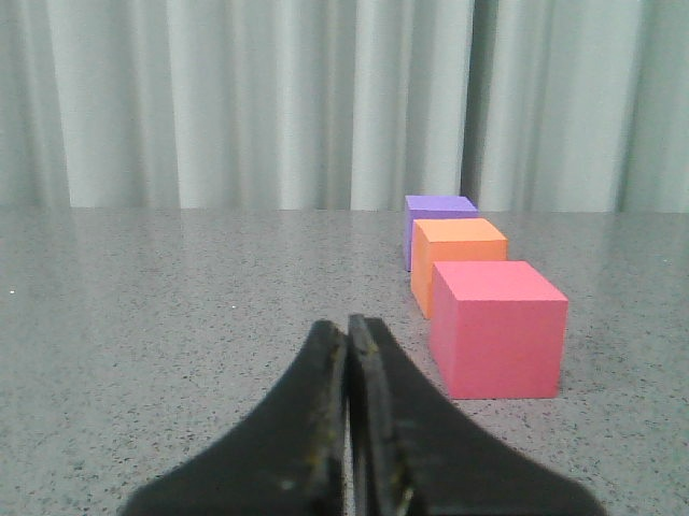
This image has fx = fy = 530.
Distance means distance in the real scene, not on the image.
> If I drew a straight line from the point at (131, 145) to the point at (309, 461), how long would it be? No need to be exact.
725 mm
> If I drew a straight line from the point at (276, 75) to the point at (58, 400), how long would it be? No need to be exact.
489 mm
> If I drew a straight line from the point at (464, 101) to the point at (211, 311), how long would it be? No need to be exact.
443 mm
